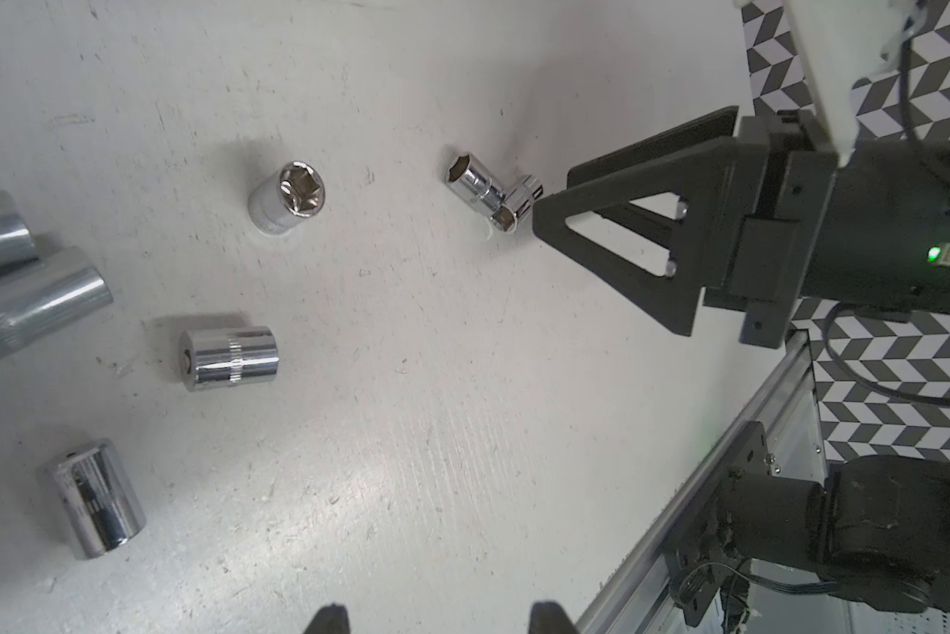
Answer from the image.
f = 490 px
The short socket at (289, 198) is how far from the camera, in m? Maybe 0.156 meters.
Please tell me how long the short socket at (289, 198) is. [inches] Looks like 1.1 inches.
